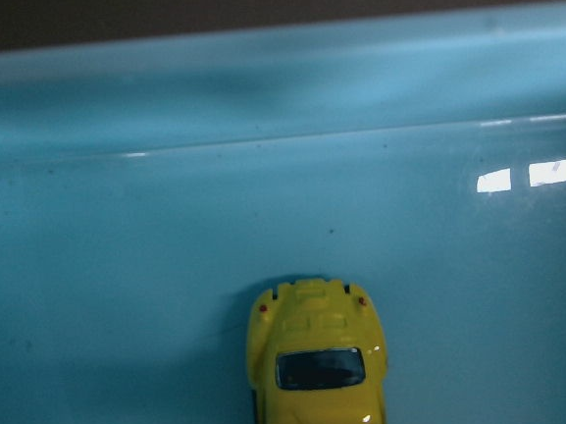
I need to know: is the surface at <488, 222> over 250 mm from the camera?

no

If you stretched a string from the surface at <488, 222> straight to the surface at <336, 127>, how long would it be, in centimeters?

6.6 cm

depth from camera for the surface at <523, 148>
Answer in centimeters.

16.3 cm

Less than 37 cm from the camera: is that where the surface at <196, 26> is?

yes

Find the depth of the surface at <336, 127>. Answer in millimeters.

155 mm

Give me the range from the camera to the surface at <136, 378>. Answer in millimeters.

169 mm

